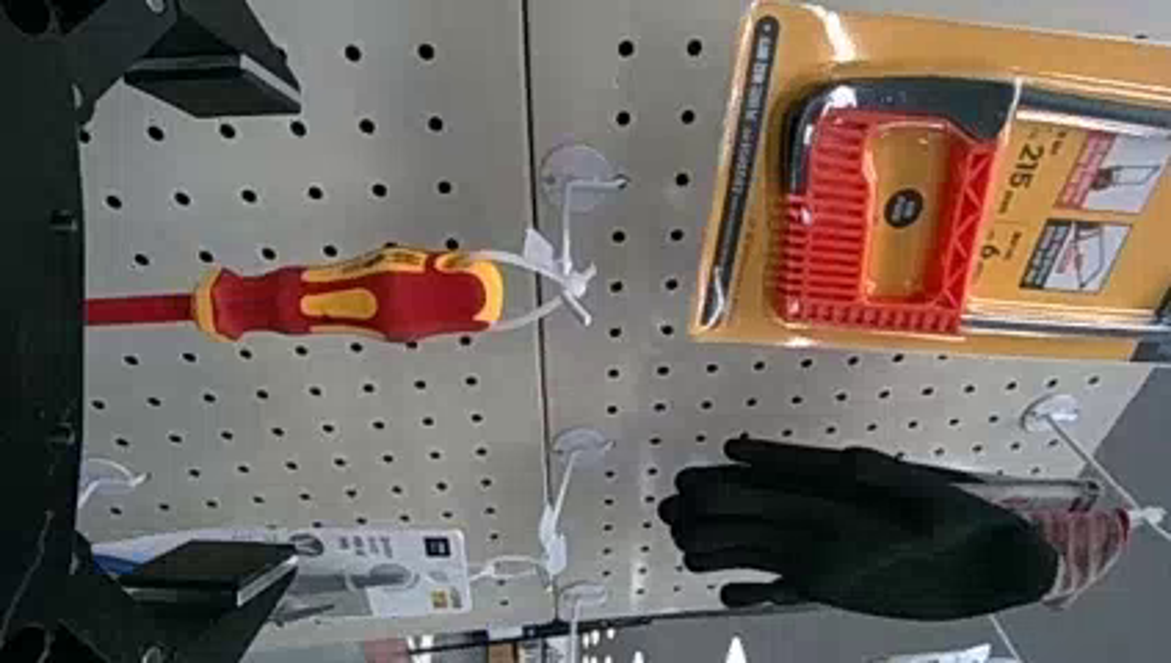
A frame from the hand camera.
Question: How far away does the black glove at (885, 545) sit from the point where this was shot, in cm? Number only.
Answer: 30.2

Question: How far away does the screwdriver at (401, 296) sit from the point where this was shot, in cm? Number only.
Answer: 19.6

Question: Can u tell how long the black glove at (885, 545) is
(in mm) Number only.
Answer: 190

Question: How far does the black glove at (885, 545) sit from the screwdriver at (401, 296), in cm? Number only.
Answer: 26.7

